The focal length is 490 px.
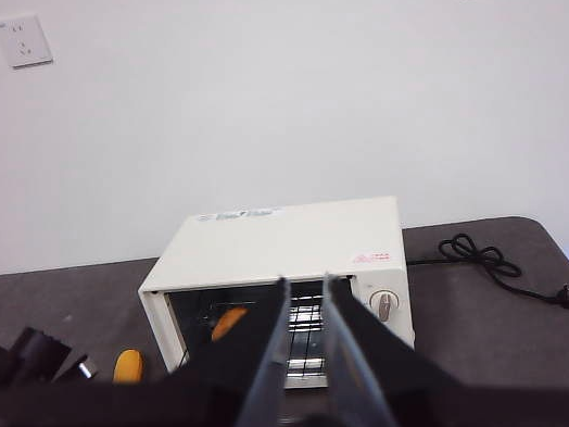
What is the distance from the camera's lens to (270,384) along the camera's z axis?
0.100 metres

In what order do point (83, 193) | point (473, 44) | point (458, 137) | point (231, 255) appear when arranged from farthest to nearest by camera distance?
point (83, 193) → point (458, 137) → point (473, 44) → point (231, 255)

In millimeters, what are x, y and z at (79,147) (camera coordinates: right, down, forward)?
(-431, -141, 1060)

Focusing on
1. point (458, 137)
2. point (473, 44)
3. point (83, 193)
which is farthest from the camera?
point (83, 193)

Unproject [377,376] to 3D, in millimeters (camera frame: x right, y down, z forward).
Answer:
(16, 27, 83)

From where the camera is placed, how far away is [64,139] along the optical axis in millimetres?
1055

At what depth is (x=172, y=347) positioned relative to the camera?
72.4 centimetres

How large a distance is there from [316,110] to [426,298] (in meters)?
0.421

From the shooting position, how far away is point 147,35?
0.942m

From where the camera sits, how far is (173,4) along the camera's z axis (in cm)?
91.2

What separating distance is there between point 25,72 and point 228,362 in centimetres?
108.2

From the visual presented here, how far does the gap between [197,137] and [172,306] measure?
0.437 metres

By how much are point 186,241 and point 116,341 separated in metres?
0.275

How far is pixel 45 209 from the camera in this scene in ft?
3.730

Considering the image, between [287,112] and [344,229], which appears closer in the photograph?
[344,229]

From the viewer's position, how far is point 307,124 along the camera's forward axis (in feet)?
3.258

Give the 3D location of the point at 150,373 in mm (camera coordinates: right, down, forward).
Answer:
(-216, 257, 819)

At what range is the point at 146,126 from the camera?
1.025 m

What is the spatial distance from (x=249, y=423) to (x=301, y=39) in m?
0.916

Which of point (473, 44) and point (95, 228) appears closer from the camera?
point (473, 44)

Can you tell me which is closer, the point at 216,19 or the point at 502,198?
the point at 216,19

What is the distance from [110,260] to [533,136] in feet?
3.207

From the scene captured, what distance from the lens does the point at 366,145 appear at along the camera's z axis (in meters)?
1.003
